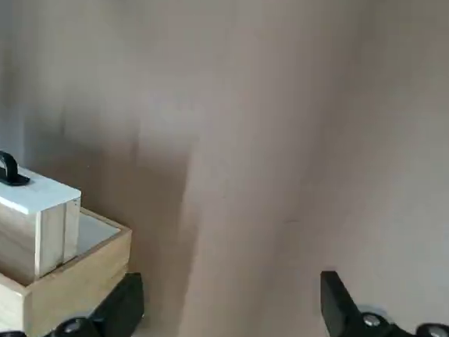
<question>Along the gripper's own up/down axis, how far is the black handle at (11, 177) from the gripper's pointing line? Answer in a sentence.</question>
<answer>Moving 0.3 inches up aligns it.</answer>
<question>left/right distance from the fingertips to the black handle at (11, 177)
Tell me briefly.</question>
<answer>12.9 inches to the left or so.</answer>
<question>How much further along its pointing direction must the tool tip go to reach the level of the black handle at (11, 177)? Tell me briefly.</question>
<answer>The black handle at (11, 177): 10.5 inches.</answer>
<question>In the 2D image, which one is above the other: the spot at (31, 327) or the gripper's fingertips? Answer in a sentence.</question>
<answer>The gripper's fingertips appear above the spot at (31, 327) in the 2D image.</answer>
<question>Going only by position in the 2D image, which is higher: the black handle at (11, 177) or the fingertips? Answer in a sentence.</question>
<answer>The black handle at (11, 177) is higher in the 2D image.</answer>
